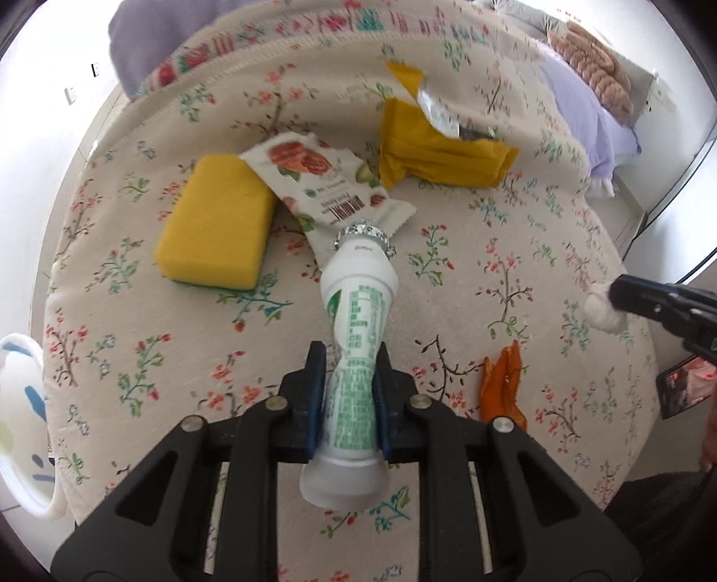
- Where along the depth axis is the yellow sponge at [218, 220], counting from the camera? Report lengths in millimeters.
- 135 millimeters or so.
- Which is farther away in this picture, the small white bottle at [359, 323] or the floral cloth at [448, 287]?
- I think the floral cloth.
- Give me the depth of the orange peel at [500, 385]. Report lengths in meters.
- Somewhere near 0.130 meters.
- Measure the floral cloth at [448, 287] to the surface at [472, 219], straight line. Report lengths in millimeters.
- Looks like 72 millimeters.
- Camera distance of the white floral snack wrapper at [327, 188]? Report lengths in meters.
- I'd estimate 0.167 meters.
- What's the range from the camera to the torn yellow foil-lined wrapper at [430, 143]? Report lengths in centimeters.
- That's 16.5 centimeters.
